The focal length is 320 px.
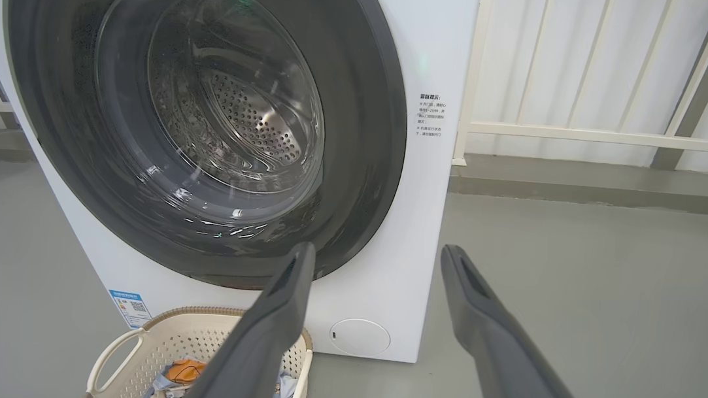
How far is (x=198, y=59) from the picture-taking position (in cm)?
41.8

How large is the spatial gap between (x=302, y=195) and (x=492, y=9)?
3.369ft

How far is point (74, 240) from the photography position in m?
0.94

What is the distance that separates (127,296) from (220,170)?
325 mm

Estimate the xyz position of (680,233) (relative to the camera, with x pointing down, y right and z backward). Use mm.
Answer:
(113, 1058, -980)

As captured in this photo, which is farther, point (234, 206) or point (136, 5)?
point (234, 206)

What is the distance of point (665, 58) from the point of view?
40.58 inches

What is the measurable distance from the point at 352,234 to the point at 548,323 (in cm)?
56.3

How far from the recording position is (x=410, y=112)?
1.180 feet

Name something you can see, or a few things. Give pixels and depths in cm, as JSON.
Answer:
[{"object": "railing", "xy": [603, 135], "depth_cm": 115.1}]

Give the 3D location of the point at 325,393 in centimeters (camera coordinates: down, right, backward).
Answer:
(33.8, -5.0, -56.3)

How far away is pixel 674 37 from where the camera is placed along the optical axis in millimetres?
994

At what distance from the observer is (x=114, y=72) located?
40.5cm

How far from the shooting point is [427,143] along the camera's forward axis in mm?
375

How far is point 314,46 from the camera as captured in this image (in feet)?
1.03

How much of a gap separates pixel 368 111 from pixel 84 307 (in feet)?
2.65

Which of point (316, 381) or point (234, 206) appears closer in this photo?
point (234, 206)
